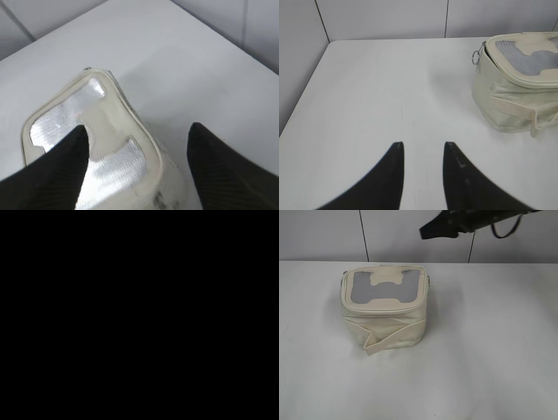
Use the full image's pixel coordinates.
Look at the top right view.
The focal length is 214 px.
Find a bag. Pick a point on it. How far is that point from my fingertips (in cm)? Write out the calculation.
Where the fingertips would meet: at (423, 161), depth ≈ 12.0 cm
Bag: at (514, 96), depth ≈ 39.2 cm
Forward = object depth - fingertip depth = 39.2 - 12.0 = 27.2 cm
Right of the fingertips ≈ 17.2 cm
Down from the fingertips ≈ -3.8 cm
Straight-line distance = sqrt(forward^2 + right^2 + down^2) = sqrt(27.2^2 + 17.2^2 + (-3.8)^2) = 32.4 cm
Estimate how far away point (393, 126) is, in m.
0.459
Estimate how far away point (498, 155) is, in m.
0.407
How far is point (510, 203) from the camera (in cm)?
6.5
